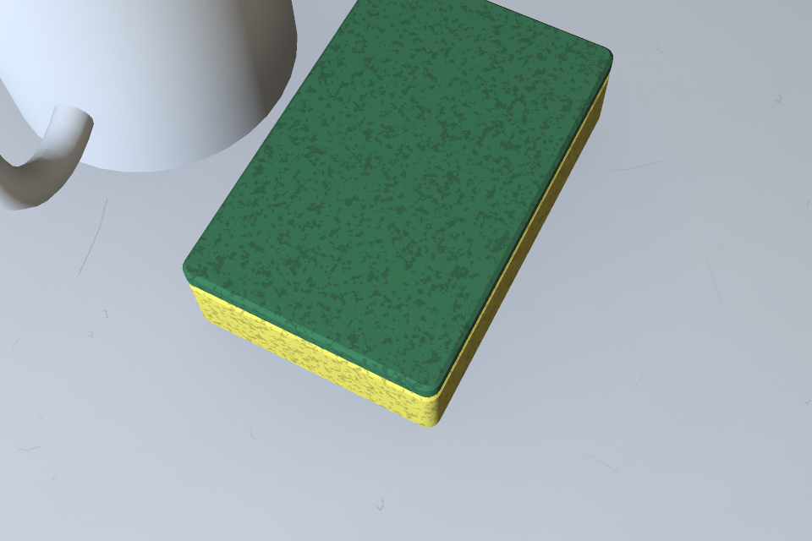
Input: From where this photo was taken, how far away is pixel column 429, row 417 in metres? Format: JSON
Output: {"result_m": 0.264}
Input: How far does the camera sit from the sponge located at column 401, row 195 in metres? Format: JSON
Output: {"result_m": 0.267}
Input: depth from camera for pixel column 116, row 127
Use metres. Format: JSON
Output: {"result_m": 0.285}
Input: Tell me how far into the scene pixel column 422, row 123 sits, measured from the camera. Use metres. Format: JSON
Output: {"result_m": 0.276}
